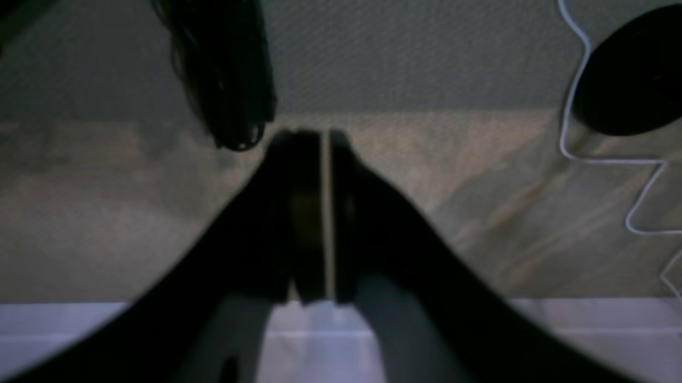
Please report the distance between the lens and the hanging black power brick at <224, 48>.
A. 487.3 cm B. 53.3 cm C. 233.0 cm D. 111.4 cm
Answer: B. 53.3 cm
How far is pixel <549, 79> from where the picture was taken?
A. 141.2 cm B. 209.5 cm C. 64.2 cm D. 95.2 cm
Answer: C. 64.2 cm
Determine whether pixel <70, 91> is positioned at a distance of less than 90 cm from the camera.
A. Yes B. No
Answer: A. Yes
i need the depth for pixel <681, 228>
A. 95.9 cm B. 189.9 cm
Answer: A. 95.9 cm
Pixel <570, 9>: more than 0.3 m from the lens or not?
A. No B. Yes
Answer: B. Yes
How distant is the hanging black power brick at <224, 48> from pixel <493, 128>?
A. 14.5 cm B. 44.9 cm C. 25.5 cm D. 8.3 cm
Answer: B. 44.9 cm
